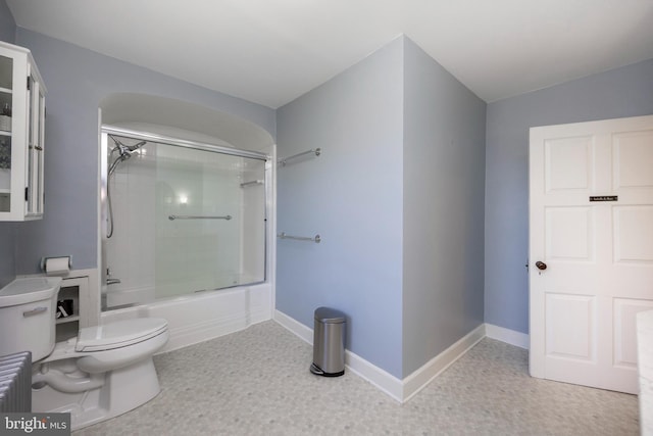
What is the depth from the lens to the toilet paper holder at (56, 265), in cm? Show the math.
Edges: (42, 267), (72, 265)
Actual span across the view ~ 19.4 cm
Span in pixels = sqrt((72 - 42)**2 + (267 - 265)**2) = 30 px
Focal length ~ 270 px
Depth = focal length * actual span / span in pixels = 270 * 19.4 / 30 = 174.6 cm
